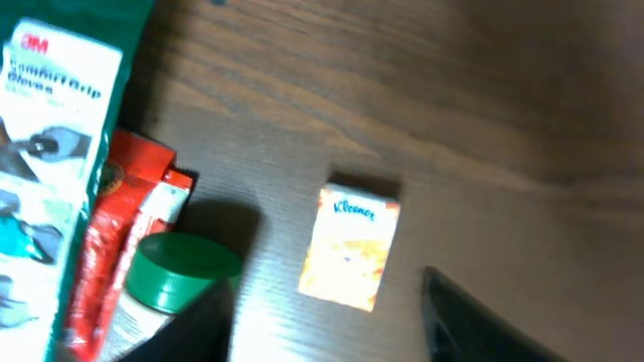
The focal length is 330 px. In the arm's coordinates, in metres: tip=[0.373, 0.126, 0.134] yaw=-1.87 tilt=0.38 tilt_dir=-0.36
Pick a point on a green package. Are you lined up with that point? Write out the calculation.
Green package: at (70, 38)
Going straight down, the gripper lands at: (315, 225)
Gap right in the image ≈ -0.137 m
Gap up in the image ≈ 0.109 m
Image right, in the arm's axes = (cos(yaw), sin(yaw)) = (cos(-1.87), sin(-1.87)) = (-0.295, -0.956)
Image up, in the arm's axes = (-sin(yaw), cos(yaw)) = (0.956, -0.295)
Move = gap right × image right + gap up × image up = -0.137 × (-0.295, -0.956) + 0.109 × (0.956, -0.295) = (0.145, 0.099) m
Target = tip + move = (0.373, 0.126) + (0.145, 0.099) = (0.518, 0.225) m
Distance to move = √(0.145² + 0.099²) = 0.176 m
Lined up (within 0.02 m)? 0.176 ≥ 0.02, so no
